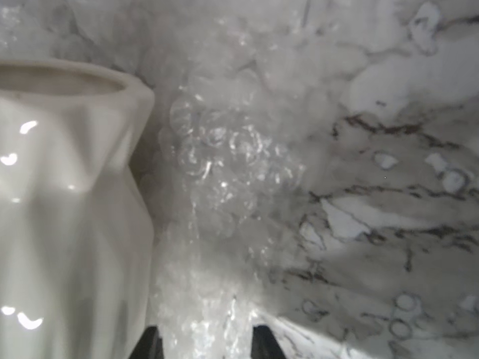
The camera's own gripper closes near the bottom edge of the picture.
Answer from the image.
How far must the end effector travel sideways and vertically to aim directly at the vase?

To face the vase head-on, the hand should translate 37 mm left and 40 mm up.

